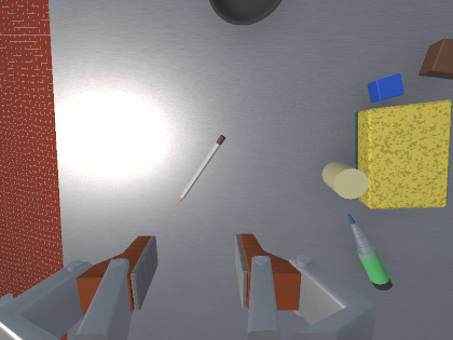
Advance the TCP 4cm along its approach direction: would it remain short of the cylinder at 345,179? yes
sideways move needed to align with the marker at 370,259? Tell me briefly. Roughly 17.6cm to the right for the marker at 370,259.
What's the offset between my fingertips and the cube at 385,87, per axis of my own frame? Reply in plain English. 16.9cm to the right, 9.0cm up and 11.7cm forward in the hand's frame.
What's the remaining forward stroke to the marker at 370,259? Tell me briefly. Approximately 11.0cm.
